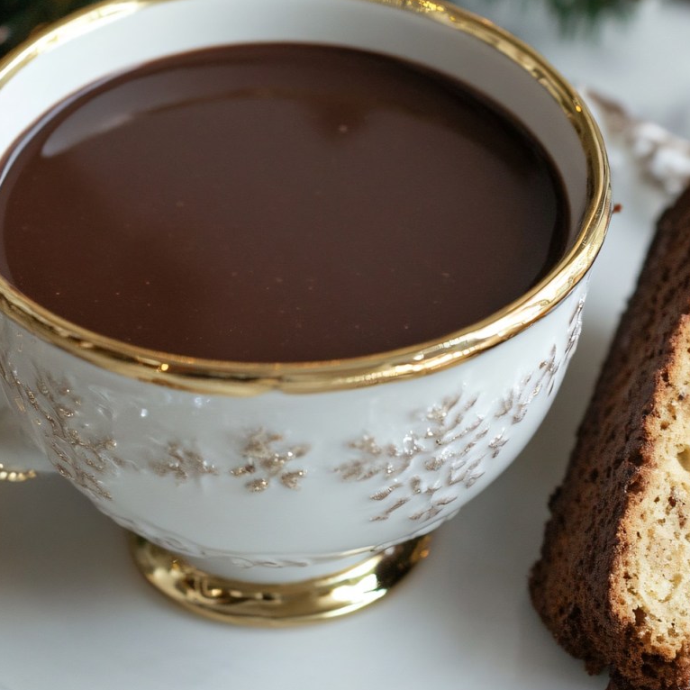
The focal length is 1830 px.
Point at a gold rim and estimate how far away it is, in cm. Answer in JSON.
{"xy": [276, 371], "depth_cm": 24.0}
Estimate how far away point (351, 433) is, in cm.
24.9
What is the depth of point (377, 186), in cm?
29.1
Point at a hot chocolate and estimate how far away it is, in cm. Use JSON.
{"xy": [276, 204], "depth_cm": 28.7}
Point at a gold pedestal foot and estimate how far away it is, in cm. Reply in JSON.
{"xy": [276, 595], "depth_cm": 29.3}
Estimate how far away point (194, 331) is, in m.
0.26
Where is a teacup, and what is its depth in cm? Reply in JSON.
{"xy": [240, 426], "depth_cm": 24.6}
